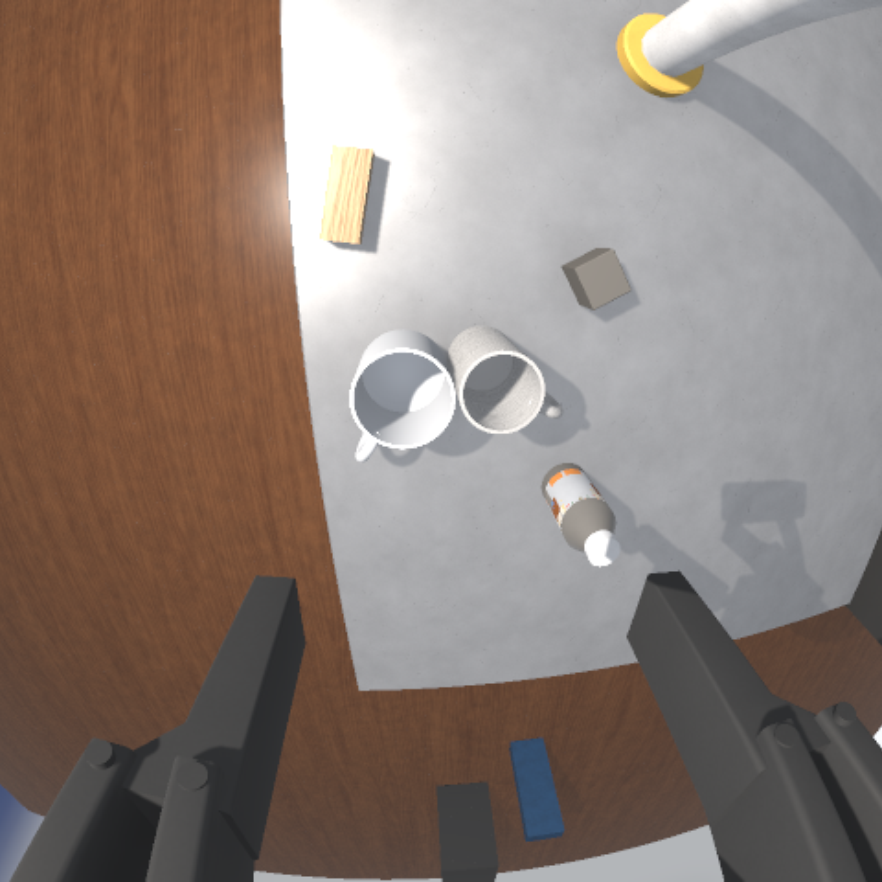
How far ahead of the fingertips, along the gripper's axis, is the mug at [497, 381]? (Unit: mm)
The approach-axis offset between the TCP and the mug at [497, 381] is 375 millimetres.
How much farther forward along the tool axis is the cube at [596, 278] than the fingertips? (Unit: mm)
The approach-axis offset between the TCP and the cube at [596, 278] is 338 millimetres.
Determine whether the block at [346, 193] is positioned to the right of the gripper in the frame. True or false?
False.
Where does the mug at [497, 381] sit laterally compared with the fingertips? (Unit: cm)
Laterally, the mug at [497, 381] lies away from the gripper tips by 6.8 centimetres to the right.
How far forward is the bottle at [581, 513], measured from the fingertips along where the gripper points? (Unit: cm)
Moving straight along its axis, the tool tip reaches the level of the bottle at [581, 513] after 28.8 centimetres.
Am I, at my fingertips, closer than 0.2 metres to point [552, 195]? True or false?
False.
